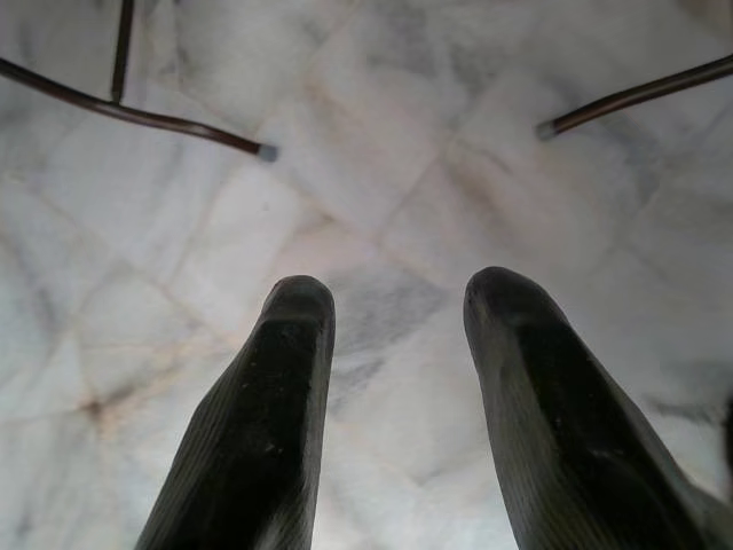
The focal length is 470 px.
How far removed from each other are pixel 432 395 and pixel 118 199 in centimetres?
62.4

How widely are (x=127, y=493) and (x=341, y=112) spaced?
69.6cm

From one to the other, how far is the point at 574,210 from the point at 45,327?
88.6 cm

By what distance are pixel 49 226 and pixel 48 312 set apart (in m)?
0.153

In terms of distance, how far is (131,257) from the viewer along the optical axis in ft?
2.589

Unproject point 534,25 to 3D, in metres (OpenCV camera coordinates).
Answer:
(0.277, -0.415, 0.775)

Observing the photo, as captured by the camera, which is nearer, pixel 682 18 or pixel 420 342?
pixel 420 342

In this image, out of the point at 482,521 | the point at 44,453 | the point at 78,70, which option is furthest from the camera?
the point at 78,70

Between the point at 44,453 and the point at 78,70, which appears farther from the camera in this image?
the point at 78,70

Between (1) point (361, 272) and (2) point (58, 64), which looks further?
(2) point (58, 64)

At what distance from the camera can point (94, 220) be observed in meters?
0.811

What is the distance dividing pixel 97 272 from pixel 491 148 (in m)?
0.684

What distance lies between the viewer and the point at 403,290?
68.3cm

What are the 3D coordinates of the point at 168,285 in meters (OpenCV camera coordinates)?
(-0.329, 0.020, 0.767)

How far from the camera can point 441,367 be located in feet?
2.164

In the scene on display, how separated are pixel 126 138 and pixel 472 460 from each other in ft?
2.555

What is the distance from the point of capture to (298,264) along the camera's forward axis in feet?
2.359

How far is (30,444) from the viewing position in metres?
0.779

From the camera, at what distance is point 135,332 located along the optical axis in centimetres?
76.7

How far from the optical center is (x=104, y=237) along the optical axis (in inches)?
31.62

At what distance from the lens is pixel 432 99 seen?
29.19 inches

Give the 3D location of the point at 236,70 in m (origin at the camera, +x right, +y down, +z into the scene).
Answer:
(-0.232, -0.356, 0.813)

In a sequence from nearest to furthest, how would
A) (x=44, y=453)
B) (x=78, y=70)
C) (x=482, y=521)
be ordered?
(x=482, y=521), (x=44, y=453), (x=78, y=70)
